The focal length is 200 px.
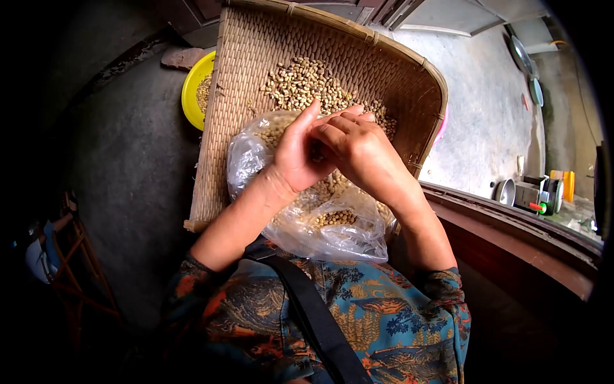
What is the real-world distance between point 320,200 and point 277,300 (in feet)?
0.609

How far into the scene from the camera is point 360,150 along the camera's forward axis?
0.191 meters

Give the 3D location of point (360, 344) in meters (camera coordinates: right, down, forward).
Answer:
(0.052, 0.155, 0.149)

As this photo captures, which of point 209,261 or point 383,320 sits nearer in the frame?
point 383,320

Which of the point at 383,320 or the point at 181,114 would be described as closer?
the point at 383,320

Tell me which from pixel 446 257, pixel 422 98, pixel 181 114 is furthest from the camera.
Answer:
pixel 181 114

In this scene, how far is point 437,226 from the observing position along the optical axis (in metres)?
0.241

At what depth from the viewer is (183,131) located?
766mm

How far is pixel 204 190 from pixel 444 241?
0.434m

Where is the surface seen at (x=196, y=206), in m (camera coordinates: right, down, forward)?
(-0.221, 0.030, 0.341)

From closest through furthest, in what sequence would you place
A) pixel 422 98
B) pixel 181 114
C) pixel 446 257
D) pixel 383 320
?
pixel 383 320 < pixel 446 257 < pixel 422 98 < pixel 181 114

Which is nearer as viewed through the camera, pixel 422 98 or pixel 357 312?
pixel 357 312

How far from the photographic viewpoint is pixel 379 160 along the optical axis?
198mm

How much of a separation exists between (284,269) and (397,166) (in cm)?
17.6

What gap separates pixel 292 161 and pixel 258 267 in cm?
13.6

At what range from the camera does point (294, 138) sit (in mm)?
238

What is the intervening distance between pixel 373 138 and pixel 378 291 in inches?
6.63

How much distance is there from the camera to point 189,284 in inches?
8.44

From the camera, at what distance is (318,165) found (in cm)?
26.4

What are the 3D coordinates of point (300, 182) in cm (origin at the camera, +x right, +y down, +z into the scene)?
(-1.1, -1.1, 25.8)

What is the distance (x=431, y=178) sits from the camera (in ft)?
3.235

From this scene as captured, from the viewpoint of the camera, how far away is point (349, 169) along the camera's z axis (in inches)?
8.00

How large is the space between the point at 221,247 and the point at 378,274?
8.50 inches
